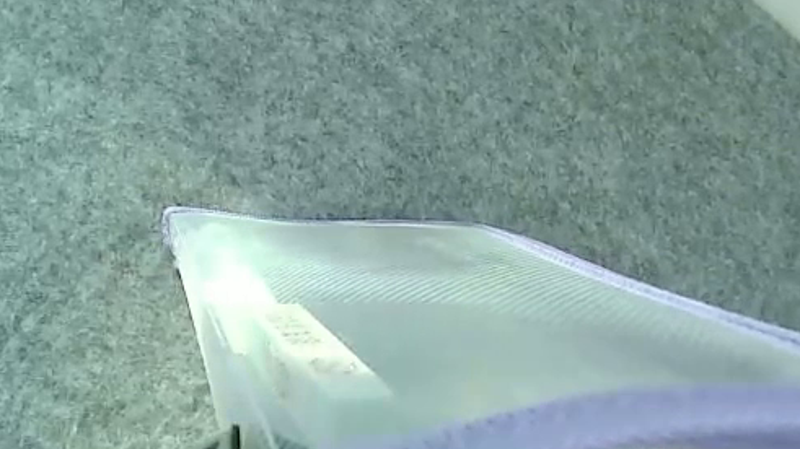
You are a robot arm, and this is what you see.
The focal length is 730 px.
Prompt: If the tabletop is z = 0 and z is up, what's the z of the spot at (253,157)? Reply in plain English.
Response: Relative to the tabletop, the height of the spot at (253,157) is 0.000 m.

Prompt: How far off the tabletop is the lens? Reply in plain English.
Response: The camera is 0.279 m above the tabletop.

